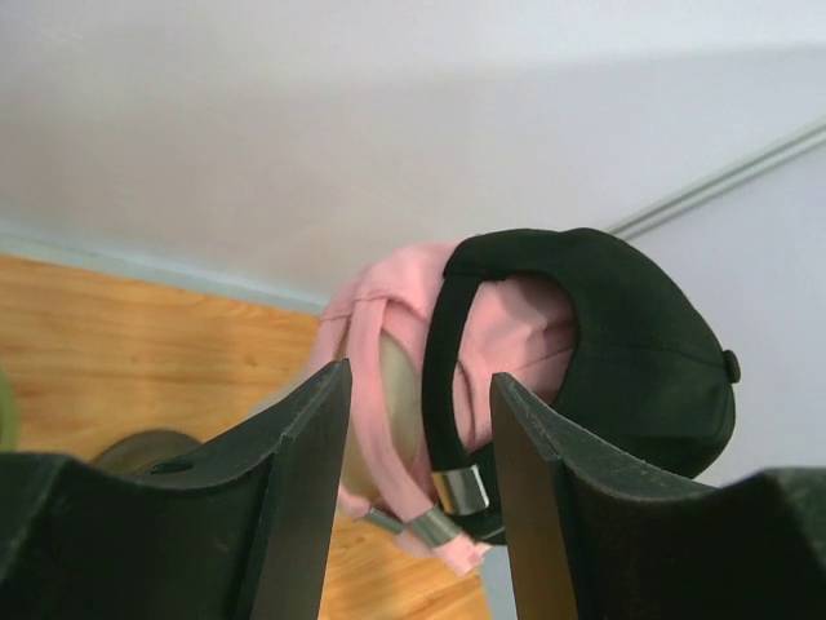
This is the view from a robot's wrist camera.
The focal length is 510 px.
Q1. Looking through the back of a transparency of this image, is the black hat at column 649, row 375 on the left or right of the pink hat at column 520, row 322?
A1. left

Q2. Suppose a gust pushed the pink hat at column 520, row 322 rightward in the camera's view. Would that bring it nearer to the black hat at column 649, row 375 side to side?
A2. yes

